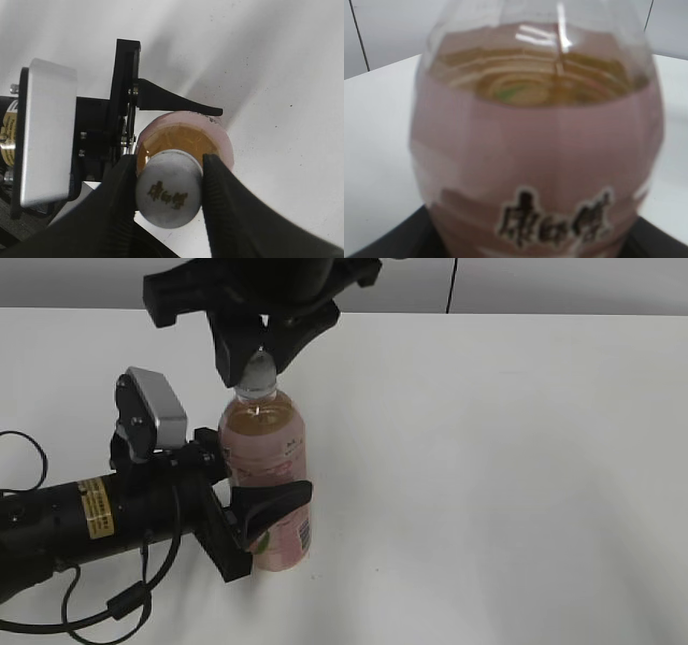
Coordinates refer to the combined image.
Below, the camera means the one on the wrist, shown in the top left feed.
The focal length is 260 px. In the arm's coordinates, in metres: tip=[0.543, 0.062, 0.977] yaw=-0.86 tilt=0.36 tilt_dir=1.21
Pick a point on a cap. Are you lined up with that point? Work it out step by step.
Cap: pixel (167, 195)
Going straight down, the gripper lands at: (170, 174)
Gap right in the picture ≈ 0.000 m
Gap up in the picture ≈ -0.006 m
Picture right, in the arm's axes = (cos(yaw), sin(yaw)) = (cos(-0.86), sin(-0.86)) = (0.652, -0.758)
Picture up, in the arm's axes = (-sin(yaw), cos(yaw)) = (0.758, 0.652)
Move = gap right × picture right + gap up × picture up = 0.000 × (0.652, -0.758) + (-0.006) × (0.758, 0.652) = (-0.005, -0.004) m
New position = tip + move = (0.543, 0.062) + (-0.005, -0.004) = (0.538, 0.058) m
Distance to move = √((-0.005)² + (-0.004)²) = 0.006 m
Lined up (within 0.02 m)? 0.006 < 0.02, so yes
